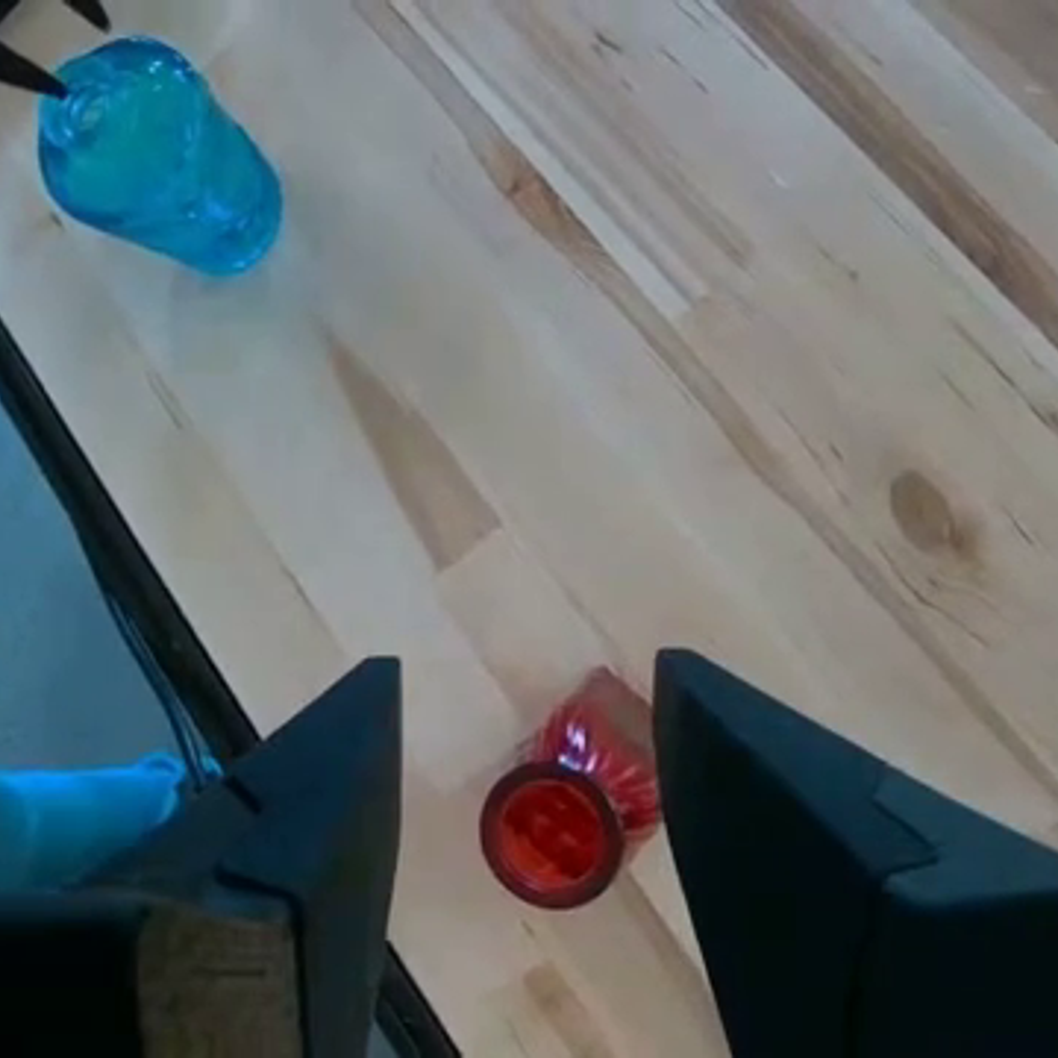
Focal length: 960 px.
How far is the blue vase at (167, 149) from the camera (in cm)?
33.8
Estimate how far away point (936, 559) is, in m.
0.318
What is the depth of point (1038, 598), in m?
0.308
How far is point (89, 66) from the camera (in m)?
0.325
